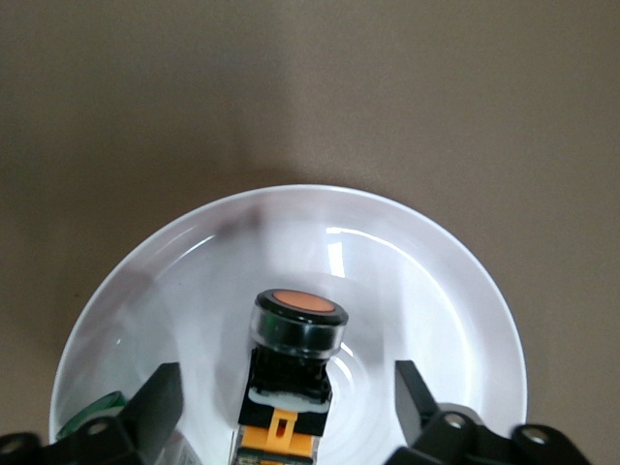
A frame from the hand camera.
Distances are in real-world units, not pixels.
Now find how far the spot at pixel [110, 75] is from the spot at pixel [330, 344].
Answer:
About 0.127 metres
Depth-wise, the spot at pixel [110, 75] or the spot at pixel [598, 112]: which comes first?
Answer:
The spot at pixel [110, 75]
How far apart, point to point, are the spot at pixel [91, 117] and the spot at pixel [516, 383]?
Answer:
About 0.199 metres
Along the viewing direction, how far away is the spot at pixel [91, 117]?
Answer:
About 0.139 metres
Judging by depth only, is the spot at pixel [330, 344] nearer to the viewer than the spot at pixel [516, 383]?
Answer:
Yes
